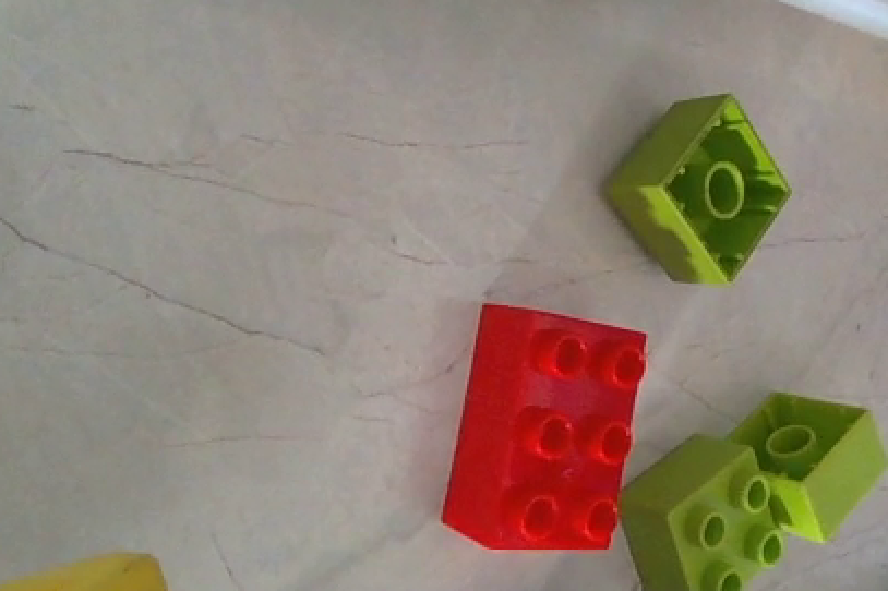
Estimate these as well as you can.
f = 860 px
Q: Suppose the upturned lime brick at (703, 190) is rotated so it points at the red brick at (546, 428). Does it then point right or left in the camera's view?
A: left
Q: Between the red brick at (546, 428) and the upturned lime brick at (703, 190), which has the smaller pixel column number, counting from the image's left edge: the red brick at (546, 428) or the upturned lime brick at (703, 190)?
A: the red brick
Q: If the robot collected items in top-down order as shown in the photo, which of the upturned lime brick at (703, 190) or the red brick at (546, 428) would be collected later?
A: the red brick
